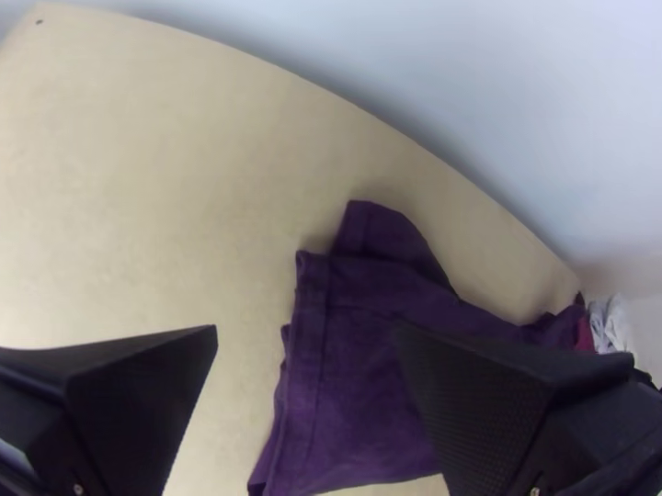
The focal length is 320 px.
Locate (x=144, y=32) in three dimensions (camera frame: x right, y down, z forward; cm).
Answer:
(-14.2, -17.3, 17.5)

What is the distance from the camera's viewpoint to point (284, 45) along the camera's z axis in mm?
331

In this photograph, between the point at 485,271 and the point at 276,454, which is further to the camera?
the point at 485,271

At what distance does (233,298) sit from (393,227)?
132 millimetres

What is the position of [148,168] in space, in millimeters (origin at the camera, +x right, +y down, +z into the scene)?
(-111, -50, 168)

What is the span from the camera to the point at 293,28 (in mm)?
306

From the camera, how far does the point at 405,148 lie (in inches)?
12.07

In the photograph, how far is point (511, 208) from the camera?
0.64 meters

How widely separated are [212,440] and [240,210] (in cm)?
14.9

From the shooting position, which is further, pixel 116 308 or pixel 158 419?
pixel 116 308

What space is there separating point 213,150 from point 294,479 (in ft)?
0.77

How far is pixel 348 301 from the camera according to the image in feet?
0.71

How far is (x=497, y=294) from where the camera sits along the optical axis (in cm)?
36.4

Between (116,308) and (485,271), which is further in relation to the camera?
(485,271)

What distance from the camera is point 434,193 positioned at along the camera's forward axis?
1.046 feet

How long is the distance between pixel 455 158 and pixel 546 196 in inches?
9.92

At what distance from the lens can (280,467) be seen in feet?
0.57

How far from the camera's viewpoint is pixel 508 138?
1.421ft

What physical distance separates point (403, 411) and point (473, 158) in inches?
17.43

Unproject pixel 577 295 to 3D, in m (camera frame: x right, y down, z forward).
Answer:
(0.645, 0.117, 0.633)

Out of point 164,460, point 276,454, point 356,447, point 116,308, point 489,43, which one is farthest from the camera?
point 489,43

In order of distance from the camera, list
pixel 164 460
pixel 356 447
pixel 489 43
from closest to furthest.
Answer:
pixel 164 460
pixel 356 447
pixel 489 43

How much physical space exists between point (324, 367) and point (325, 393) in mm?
18
